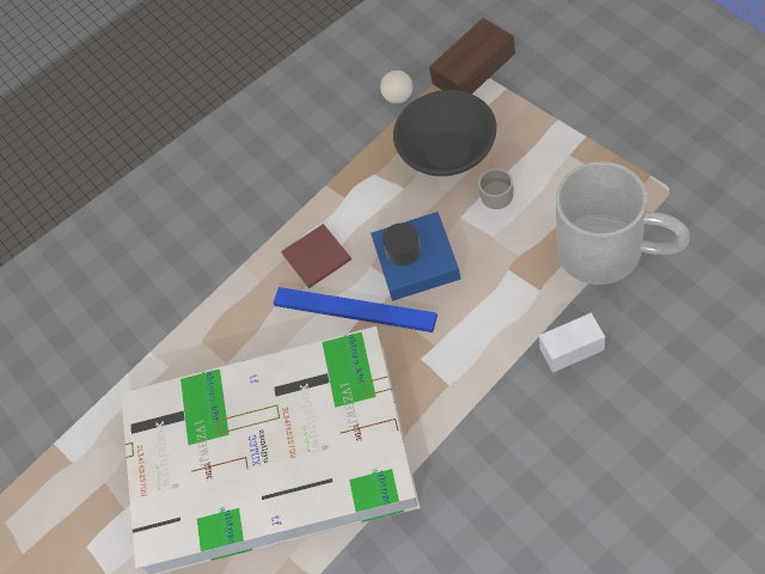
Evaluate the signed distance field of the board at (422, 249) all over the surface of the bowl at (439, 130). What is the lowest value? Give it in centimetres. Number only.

3.3

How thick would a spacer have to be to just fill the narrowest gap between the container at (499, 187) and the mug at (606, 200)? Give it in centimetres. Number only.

5.4

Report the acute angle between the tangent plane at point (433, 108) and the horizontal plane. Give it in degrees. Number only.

54

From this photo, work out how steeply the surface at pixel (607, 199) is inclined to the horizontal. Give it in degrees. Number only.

90

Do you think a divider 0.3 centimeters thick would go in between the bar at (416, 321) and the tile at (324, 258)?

yes

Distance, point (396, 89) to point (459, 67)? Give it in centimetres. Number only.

6.3

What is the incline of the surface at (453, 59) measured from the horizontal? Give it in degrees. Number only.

0

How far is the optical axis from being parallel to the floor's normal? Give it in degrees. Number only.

31

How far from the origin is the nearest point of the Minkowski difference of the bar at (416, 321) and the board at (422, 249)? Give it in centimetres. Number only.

0.7

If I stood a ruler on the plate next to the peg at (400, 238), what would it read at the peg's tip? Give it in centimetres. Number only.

2.0

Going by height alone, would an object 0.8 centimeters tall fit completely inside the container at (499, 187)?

yes

